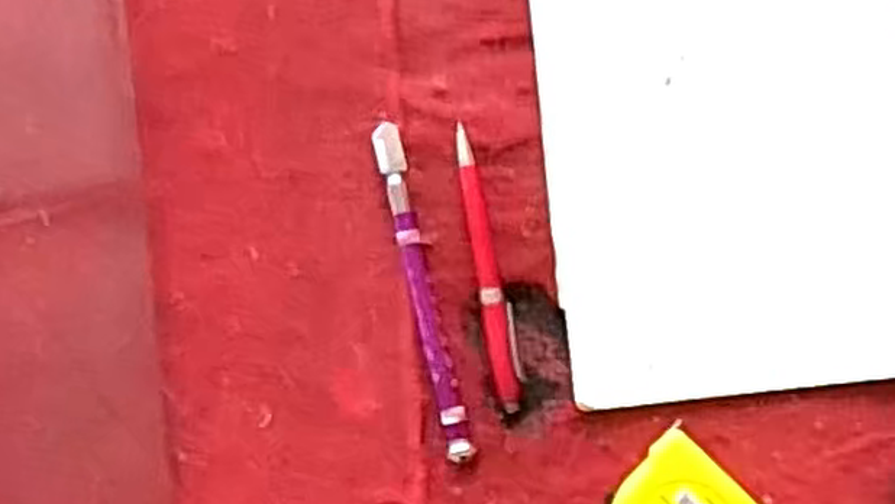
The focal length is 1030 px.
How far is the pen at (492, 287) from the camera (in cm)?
49.5
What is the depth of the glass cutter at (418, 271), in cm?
49.5
